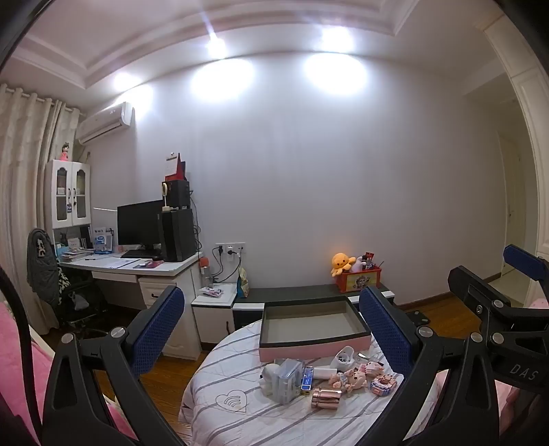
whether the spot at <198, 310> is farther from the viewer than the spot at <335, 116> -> No.
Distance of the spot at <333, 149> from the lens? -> About 1.54 metres.
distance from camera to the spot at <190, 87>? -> About 1.55 metres.
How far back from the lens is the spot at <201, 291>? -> About 1.45 metres.
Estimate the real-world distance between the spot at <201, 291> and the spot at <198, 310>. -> About 0.17 metres.
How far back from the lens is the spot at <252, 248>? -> About 1.63 metres.
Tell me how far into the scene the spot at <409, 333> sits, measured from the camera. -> About 0.06 metres.
